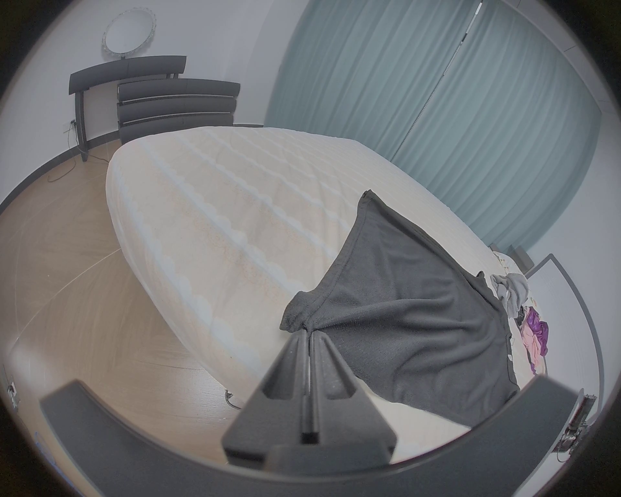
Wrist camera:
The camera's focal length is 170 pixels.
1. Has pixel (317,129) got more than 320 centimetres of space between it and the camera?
no
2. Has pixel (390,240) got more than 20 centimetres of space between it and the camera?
yes
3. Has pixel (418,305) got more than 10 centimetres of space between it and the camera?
yes
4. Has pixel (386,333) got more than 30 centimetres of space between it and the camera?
no
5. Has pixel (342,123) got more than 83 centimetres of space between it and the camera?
yes
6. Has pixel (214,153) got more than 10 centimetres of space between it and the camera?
yes
